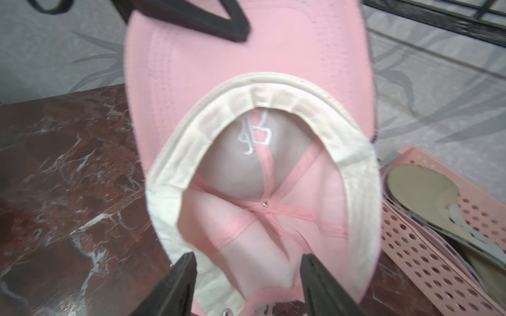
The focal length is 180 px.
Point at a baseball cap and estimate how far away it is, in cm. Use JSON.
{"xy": [253, 116], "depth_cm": 16.0}
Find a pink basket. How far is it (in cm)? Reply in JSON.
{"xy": [454, 293], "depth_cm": 24.0}
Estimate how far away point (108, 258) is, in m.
0.251
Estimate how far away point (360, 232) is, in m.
0.143
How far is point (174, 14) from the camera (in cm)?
12.1
